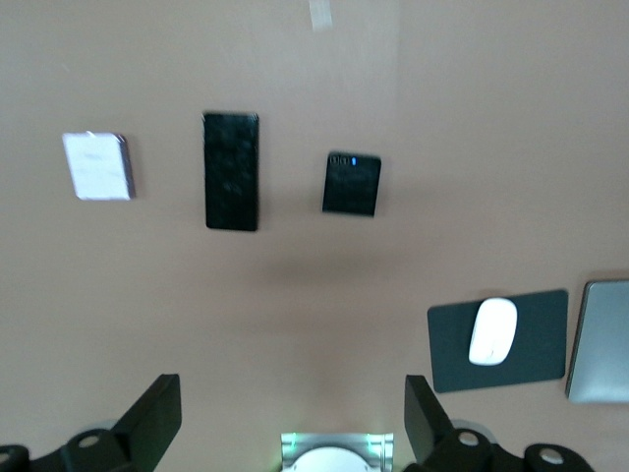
Q1. Jaw opening for the white mouse near (x=492, y=330)? Roughly is fine.
A1. about 0.06 m

Q2. Planning a pinch grasp on the pale lilac-white phone near (x=96, y=165): how wide is it? Roughly is fine.
A2. about 0.08 m

Q3. For this image, determine the depth of the long slim black phone near (x=231, y=171). Roughly is fine.
A3. about 0.50 m

Q4. Camera distance of the pale lilac-white phone near (x=96, y=165)? Roughly is fine.
A4. about 0.50 m

Q5. From this vantage point, how far off is the white mouse near (x=492, y=330)? Roughly is fine.
A5. about 0.56 m

